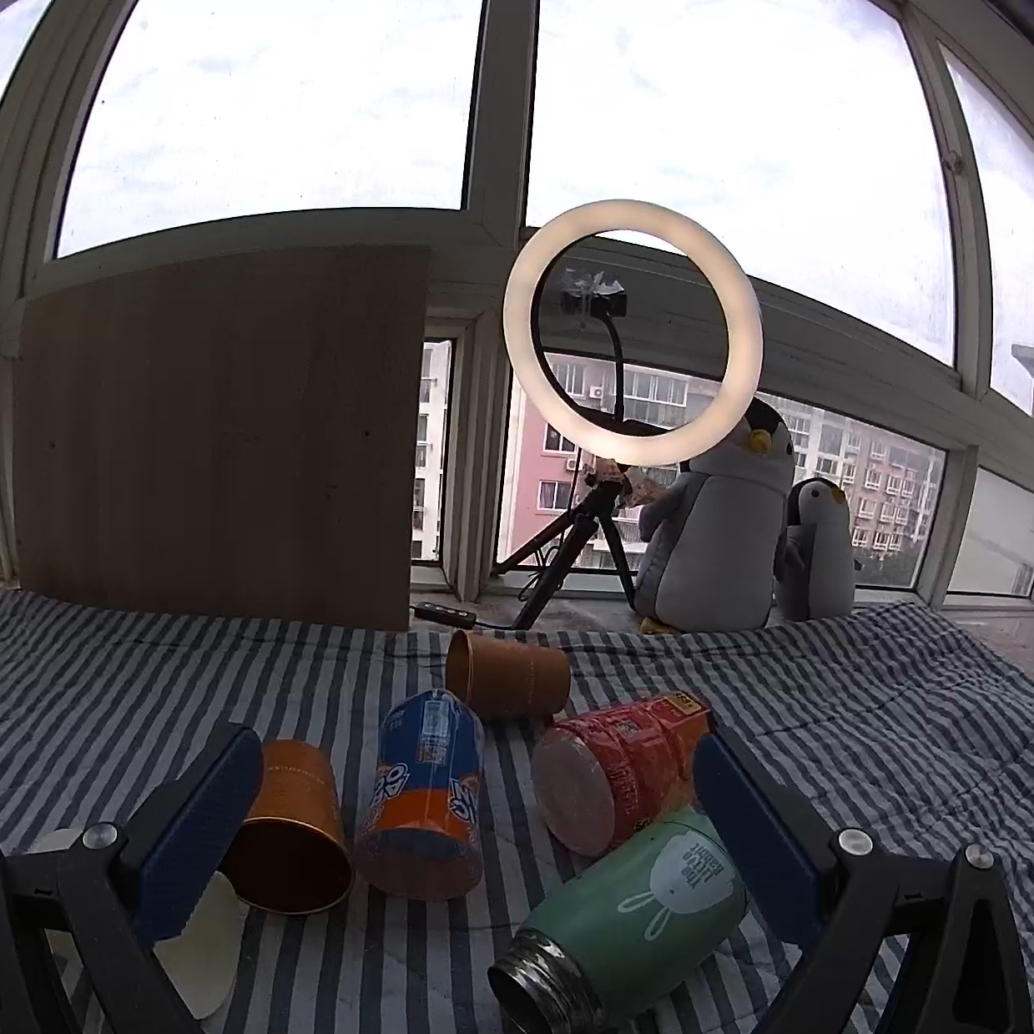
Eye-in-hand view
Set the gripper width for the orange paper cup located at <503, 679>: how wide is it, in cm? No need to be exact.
It measures about 6 cm.

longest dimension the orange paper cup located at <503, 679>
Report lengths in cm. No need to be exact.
Looks like 10 cm.

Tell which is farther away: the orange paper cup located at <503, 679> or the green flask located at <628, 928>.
I think the orange paper cup.

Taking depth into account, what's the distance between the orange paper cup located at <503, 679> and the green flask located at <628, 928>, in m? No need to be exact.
Roughly 0.22 m in a straight line.

